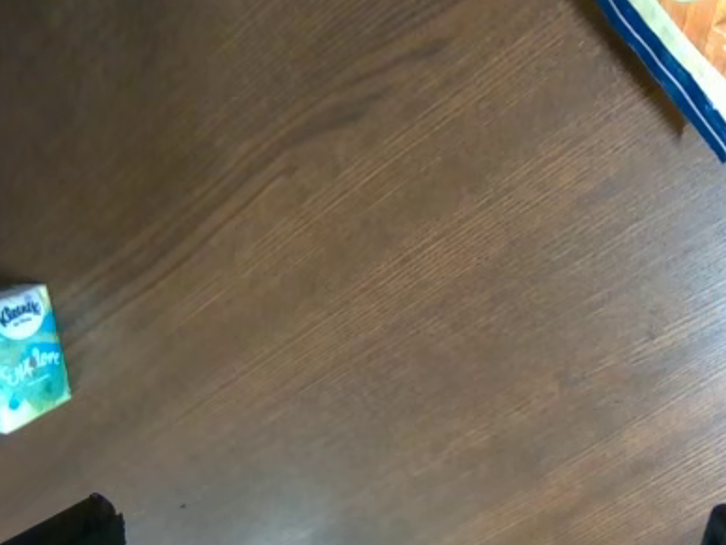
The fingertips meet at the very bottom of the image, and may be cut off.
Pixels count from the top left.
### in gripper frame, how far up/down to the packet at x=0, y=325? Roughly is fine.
7 centimeters down

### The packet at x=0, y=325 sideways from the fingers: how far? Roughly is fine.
22 centimeters to the left

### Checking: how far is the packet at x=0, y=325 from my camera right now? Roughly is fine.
Roughly 33 centimeters

